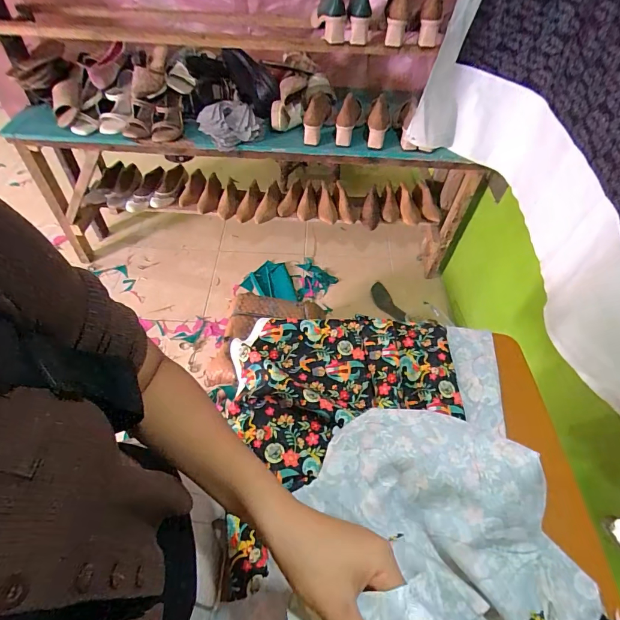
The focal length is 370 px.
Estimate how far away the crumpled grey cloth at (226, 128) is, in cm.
119.1
